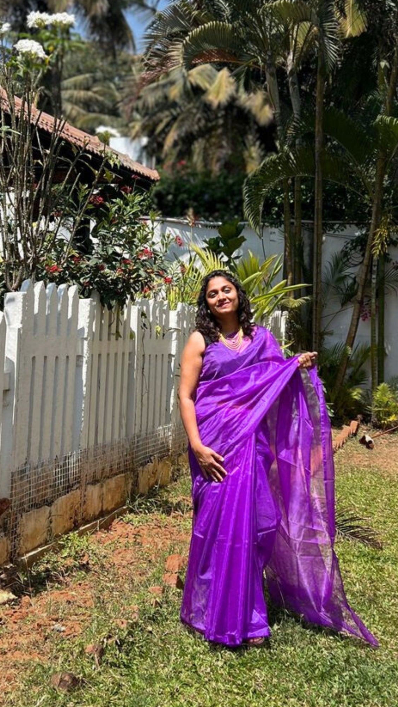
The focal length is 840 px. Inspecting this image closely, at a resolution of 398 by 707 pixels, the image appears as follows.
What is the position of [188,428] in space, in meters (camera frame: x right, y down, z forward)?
(-0.05, 0.34, 3.78)

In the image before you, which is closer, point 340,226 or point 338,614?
point 338,614

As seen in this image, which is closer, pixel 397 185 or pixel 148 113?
pixel 397 185

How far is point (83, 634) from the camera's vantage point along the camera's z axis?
354cm

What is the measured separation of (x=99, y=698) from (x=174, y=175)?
25.4m

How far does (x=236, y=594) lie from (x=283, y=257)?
8.12 m

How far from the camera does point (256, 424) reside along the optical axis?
3741 mm

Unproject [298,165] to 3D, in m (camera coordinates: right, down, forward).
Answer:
(1.19, -2.24, 10.12)

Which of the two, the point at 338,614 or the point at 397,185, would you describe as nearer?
the point at 338,614

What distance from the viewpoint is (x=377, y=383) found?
35.7 ft

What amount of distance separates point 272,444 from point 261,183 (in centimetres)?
659

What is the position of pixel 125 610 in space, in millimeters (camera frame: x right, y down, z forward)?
(-335, 1160, 3782)

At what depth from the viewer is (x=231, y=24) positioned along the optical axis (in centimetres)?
985

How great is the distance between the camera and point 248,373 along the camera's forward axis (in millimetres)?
3864

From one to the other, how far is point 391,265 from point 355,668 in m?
8.30

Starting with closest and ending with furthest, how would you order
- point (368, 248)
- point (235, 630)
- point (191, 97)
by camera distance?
point (235, 630)
point (368, 248)
point (191, 97)

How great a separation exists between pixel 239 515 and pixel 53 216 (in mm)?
2749

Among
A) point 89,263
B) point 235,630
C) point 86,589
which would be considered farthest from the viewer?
point 89,263

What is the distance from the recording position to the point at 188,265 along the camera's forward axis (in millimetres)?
9933

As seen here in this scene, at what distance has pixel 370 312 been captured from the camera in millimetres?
10983

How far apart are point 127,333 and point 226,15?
6.29 metres

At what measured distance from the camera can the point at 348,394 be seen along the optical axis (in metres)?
10.6

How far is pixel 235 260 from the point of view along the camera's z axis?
35.8 feet
